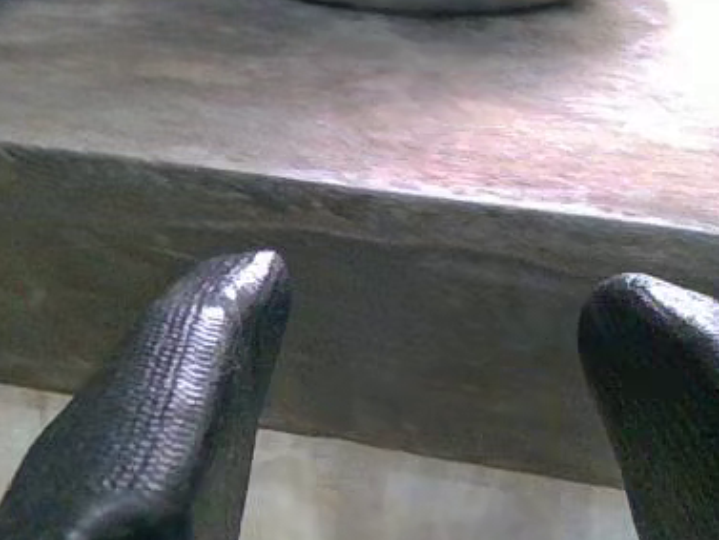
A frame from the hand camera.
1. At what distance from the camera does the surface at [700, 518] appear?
The surface at [700, 518] sits about 7.2 centimeters away.
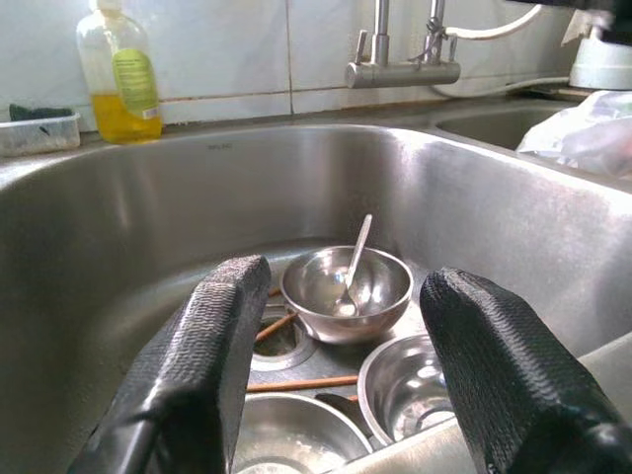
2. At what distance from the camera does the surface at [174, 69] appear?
The surface at [174, 69] sits about 49.4 centimeters away.
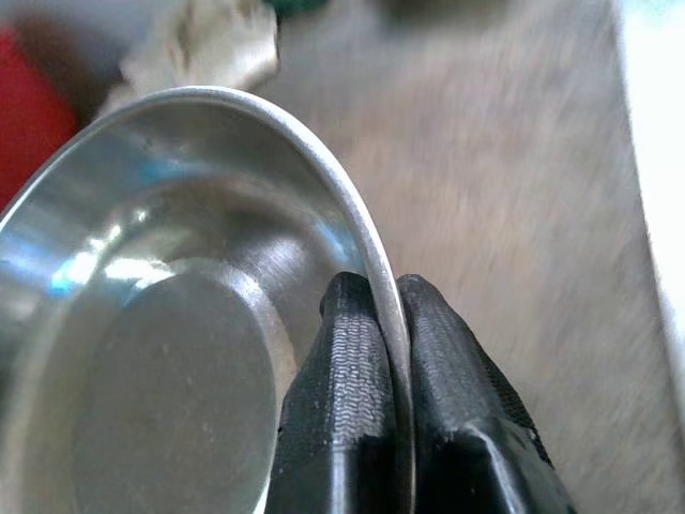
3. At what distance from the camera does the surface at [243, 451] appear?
The surface at [243, 451] sits about 12.4 centimeters away.
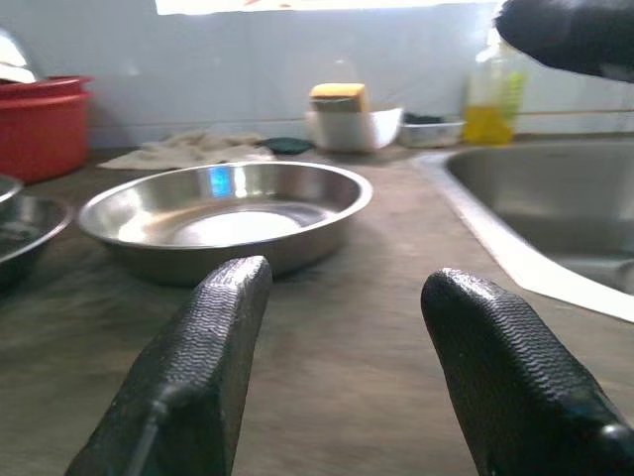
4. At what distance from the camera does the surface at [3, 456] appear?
The surface at [3, 456] sits about 12.8 centimeters away.
